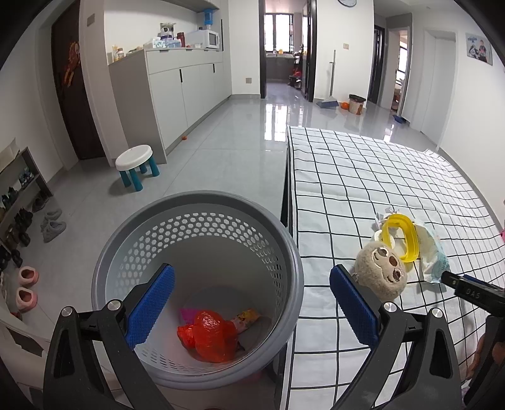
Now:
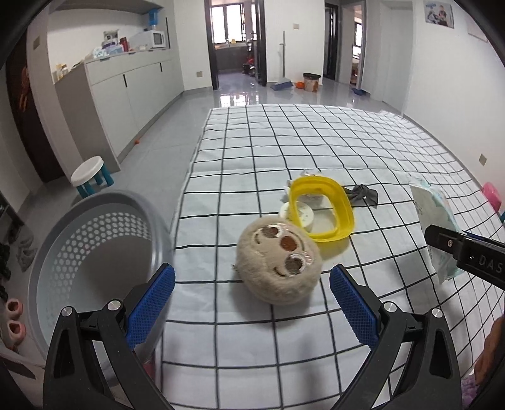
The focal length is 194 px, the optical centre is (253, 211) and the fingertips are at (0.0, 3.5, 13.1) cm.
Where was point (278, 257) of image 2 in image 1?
[389, 269]
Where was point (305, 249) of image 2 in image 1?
[400, 265]
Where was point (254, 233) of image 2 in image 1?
[372, 252]
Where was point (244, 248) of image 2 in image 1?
[368, 262]
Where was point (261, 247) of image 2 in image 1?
[379, 262]
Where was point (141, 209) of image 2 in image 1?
[265, 218]
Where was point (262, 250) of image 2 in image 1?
[380, 264]
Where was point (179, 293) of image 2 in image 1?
[308, 295]
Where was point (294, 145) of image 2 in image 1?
[371, 180]
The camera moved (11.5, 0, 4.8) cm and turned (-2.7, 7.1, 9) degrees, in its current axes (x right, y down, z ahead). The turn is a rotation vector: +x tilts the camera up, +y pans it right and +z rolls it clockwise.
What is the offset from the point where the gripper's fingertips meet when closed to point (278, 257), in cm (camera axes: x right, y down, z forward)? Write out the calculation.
In image 1: (389, 269)
Lens distortion: too large to triangulate
Depth ≈ 13.5 cm
Right of the camera = (x - centre x) * depth / focal length = (278 - 253) * 13.5 / 194 = 1.7 cm
Down from the camera = (y - centre y) * depth / focal length = (257 - 211) * 13.5 / 194 = 3.2 cm
Offset = (right, down, depth) - fingertips = (1.7, 3.2, 13.5) - (0.0, 3.5, 13.1) = (1.7, -0.3, 0.4) cm
Between the fingers? yes
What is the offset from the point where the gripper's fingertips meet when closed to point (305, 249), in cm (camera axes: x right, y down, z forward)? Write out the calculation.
In image 1: (400, 265)
Lens distortion: too large to triangulate
Depth ≈ 14.3 cm
Right of the camera ≈ 4.0 cm
Down from the camera ≈ 2.9 cm
Offset = (right, down, depth) - fingertips = (4.0, 2.9, 14.3) - (0.0, 3.5, 13.1) = (4.0, -0.6, 1.2) cm
Between the fingers? maybe
